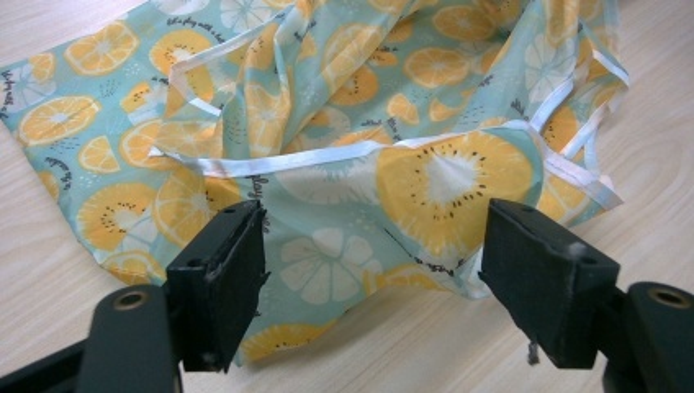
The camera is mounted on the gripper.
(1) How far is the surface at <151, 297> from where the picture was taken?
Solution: Around 64 mm.
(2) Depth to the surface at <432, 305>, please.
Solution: Around 183 mm.
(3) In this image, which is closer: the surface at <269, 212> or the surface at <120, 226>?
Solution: The surface at <269, 212>.
